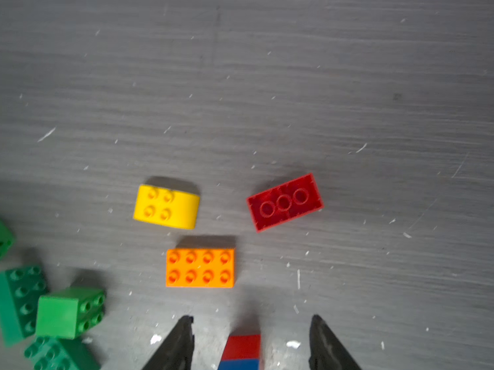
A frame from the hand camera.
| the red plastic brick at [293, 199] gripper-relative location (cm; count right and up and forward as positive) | [3.3, 0.0, 11.3] |
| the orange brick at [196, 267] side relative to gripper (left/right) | left |
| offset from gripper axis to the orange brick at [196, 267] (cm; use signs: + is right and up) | [-5.3, -5.1] |
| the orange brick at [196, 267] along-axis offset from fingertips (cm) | 9.0 |
